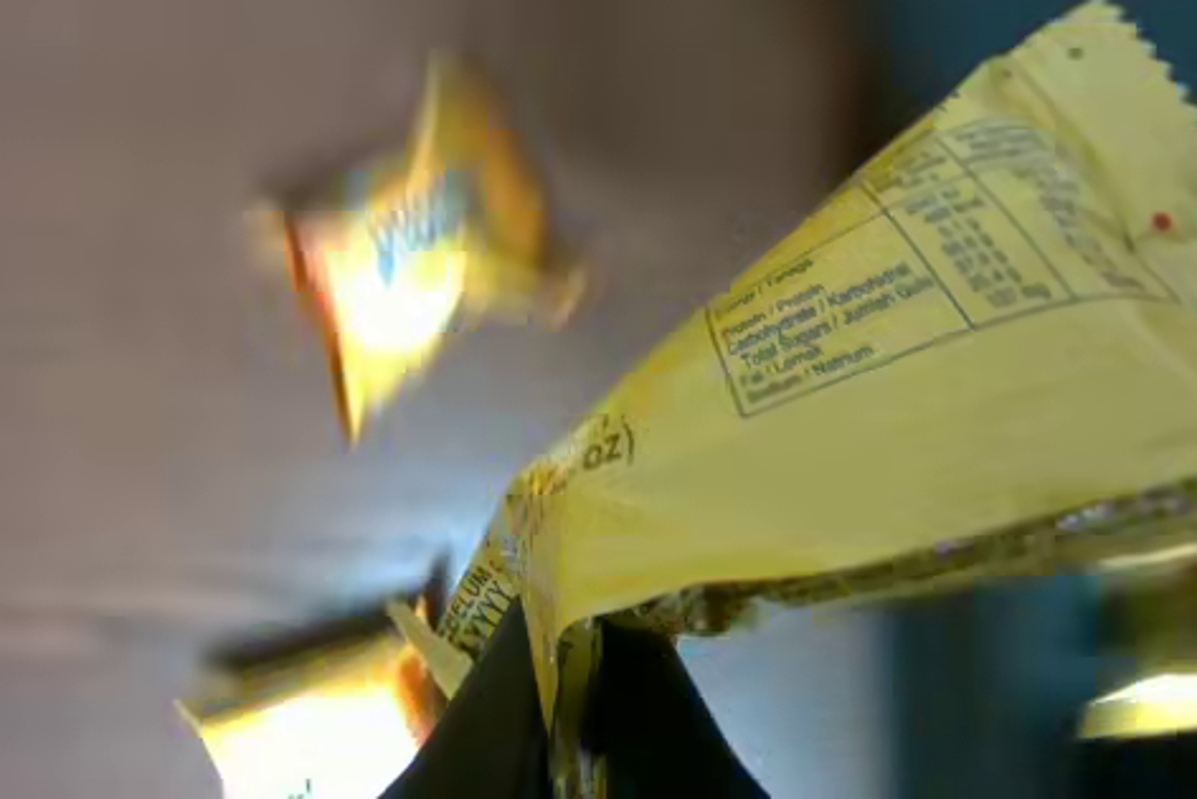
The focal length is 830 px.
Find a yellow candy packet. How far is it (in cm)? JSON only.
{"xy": [419, 239], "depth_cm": 18.8}
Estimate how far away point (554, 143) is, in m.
0.22
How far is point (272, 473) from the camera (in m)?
0.23
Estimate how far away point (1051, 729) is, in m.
0.23
